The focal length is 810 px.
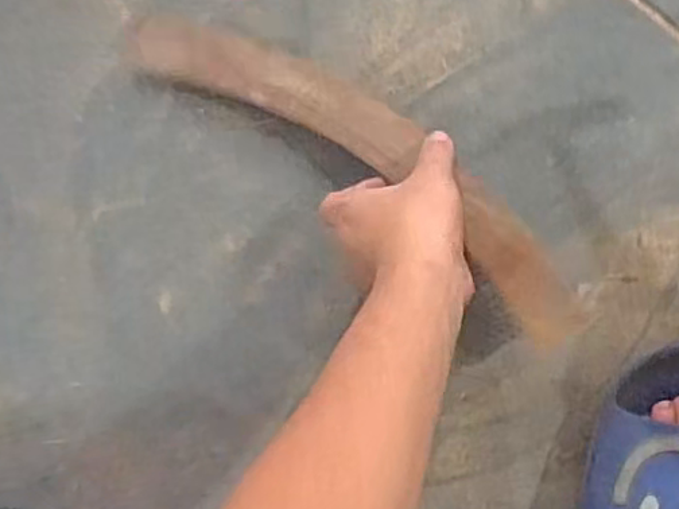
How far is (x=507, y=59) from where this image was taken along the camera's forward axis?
2.113ft

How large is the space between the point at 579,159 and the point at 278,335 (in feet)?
0.918

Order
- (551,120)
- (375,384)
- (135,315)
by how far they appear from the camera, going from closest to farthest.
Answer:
1. (375,384)
2. (551,120)
3. (135,315)

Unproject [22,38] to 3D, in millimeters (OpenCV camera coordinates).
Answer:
(-260, -184, 778)

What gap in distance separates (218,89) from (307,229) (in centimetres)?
13.7

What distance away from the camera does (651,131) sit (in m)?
0.605

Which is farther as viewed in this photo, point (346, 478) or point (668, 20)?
point (668, 20)

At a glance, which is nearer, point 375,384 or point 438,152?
point 375,384

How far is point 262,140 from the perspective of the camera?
69.4cm

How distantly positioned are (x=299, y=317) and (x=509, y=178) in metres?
0.202

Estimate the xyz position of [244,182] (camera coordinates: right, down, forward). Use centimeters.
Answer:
(-7.2, -5.9, 70.3)

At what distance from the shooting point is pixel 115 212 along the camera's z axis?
29.46 inches

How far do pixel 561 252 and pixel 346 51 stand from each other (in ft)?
0.793

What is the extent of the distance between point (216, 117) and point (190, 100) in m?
0.028

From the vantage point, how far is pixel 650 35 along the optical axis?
609mm

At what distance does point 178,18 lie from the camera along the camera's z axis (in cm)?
73.3

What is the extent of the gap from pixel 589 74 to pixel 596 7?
54mm

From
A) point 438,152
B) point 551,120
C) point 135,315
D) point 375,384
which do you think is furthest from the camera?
point 135,315

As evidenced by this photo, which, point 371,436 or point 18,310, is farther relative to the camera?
point 18,310

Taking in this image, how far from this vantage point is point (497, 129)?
2.092 ft

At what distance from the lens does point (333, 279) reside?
0.668 meters

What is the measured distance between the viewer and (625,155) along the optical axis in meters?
0.609

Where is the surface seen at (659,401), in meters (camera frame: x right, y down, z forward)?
(0.233, 0.108, 0.559)
